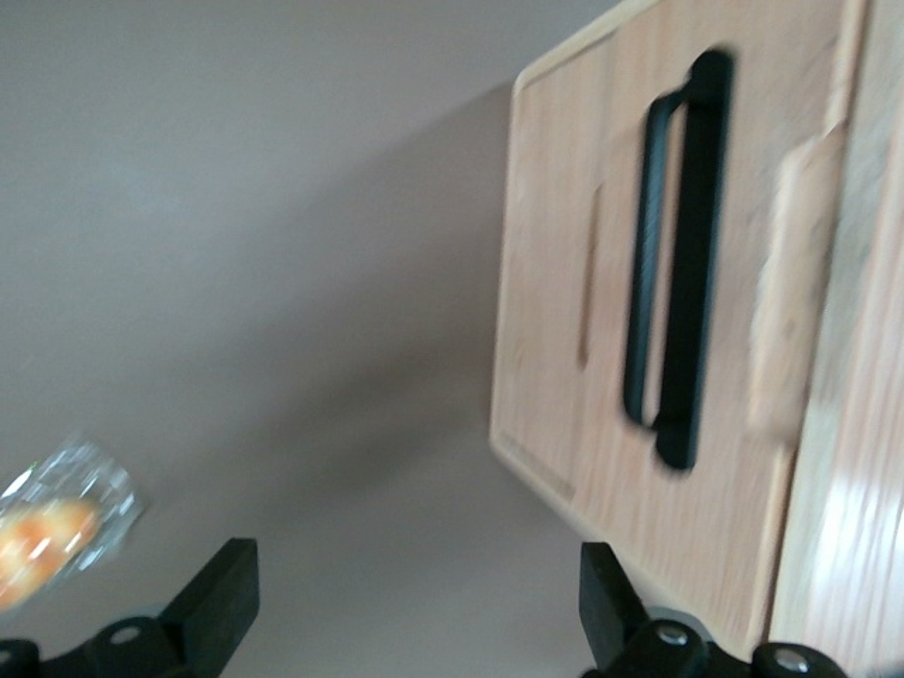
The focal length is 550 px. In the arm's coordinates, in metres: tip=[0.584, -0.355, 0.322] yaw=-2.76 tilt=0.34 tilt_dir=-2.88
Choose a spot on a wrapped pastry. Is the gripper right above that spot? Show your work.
Wrapped pastry: pixel (50, 528)
Spot straight below the gripper: (311, 337)
Error right in the image: about -0.196 m
Error up in the image: about -0.122 m
Image right, in the arm's axes = (cos(yaw), sin(yaw)) = (cos(-2.76), sin(-2.76)) = (-0.928, -0.372)
Image up, in the arm's axes = (-sin(yaw), cos(yaw)) = (0.372, -0.928)
Move = error right * image right + error up * image up = -0.196 * (-0.928, -0.372) + (-0.122) * (0.372, -0.928) = (0.137, 0.186) m
Target = tip + move = (0.584, -0.355) + (0.137, 0.186) = (0.721, -0.169) m
Length of the move = sqrt(0.137^2 + 0.186^2) = 0.231 m
Lined up (within 0.02 m)? 0.231 >= 0.02, so no
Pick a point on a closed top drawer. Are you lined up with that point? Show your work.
Closed top drawer: pixel (608, 283)
Spot straight below the gripper: (311, 337)
Error right in the image: about 0.165 m
Error up in the image: about 0.052 m
Image right, in the arm's axes = (cos(yaw), sin(yaw)) = (cos(-2.76), sin(-2.76)) = (-0.928, -0.372)
Image up, in the arm's axes = (-sin(yaw), cos(yaw)) = (0.372, -0.928)
Move = error right * image right + error up * image up = 0.165 * (-0.928, -0.372) + 0.052 * (0.372, -0.928) = (-0.134, -0.110) m
Target = tip + move = (0.584, -0.355) + (-0.134, -0.110) = (0.450, -0.465) m
Length of the move = sqrt((-0.134)^2 + (-0.110)^2) = 0.173 m
Lined up (within 0.02 m)? 0.173 >= 0.02, so no
